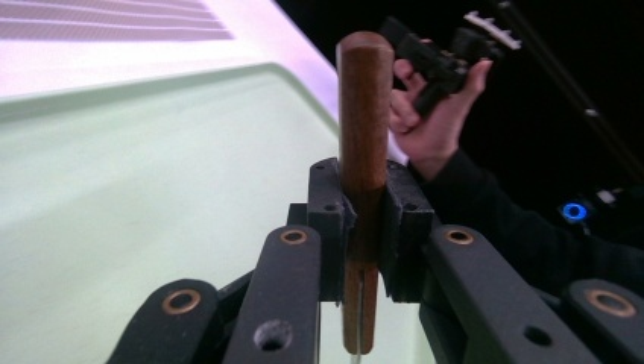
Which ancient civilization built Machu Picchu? The Inca civilization built Machu Picchu in the 15th century.
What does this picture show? It shows a black gripper clasping a brown wooden handle-like object in front of a pale green surface, with someone's hand holding a black device nearby.
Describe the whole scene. A dark two-jawed gripper holds an upright brown wooden piece with rounded ends. Behind it is a pale green, tray-like surface, and on the right a person's hand holds up a black device. The background on the right is mostly dark, with a small glowing blue ring.
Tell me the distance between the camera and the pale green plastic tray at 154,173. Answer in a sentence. The distance between the camera and the pale green plastic tray at 154,173 comes out to 17.1 cm.
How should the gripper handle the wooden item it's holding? Keep a firm, even grip on it so its smooth, rounded surface doesn't slip or twist.
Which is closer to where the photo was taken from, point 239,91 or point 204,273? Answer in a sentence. Checking point 239,91 against point 204,273, the one with less depth is point 204,273.
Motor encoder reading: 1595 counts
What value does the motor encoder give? 1595 counts
